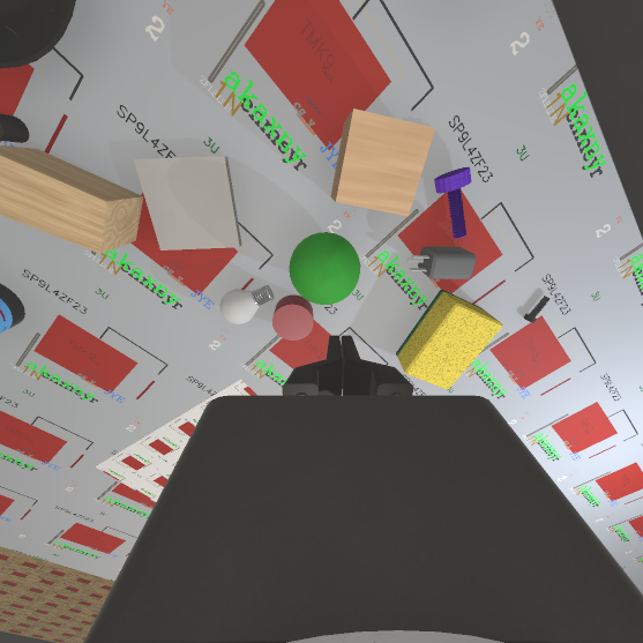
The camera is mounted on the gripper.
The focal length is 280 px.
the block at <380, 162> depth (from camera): 201 millimetres
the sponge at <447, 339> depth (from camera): 296 millimetres
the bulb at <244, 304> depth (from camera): 278 millimetres
